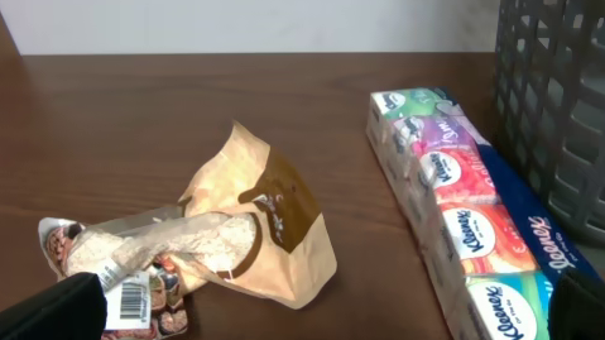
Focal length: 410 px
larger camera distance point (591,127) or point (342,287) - point (342,287)
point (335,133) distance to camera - 43.9cm
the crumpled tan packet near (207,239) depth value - 27.7cm
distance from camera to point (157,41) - 61.7cm
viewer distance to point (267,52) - 61.3cm
